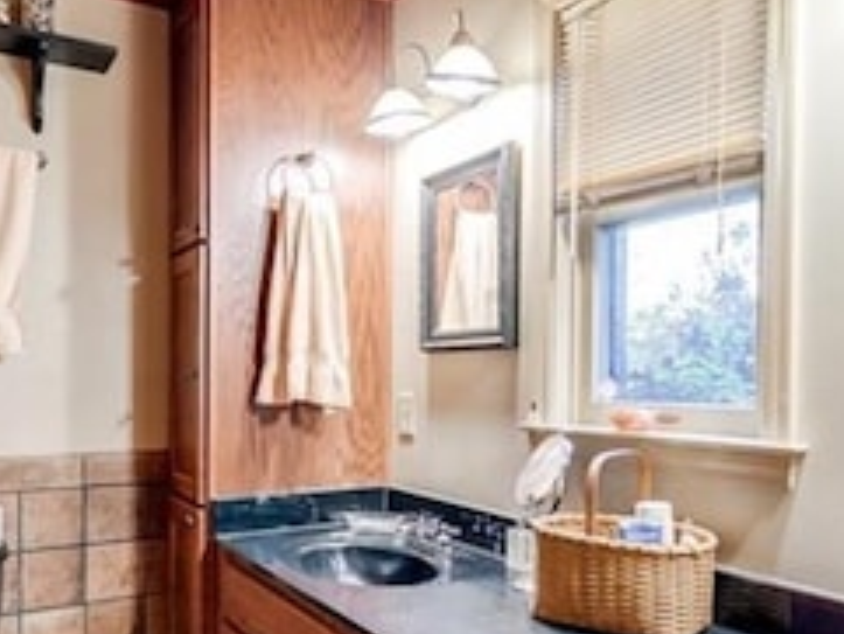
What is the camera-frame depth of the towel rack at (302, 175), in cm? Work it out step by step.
Opposite edges: (265, 179), (332, 179)
Actual span across the line of sight ≈ 19.1 cm
Apparent span = 332 − 265 = 67 px
Focal length ≈ 770 px
Distance from the camera = focal length × actual span / apparent span = 770 × 19.1 / 67 = 219.5 cm
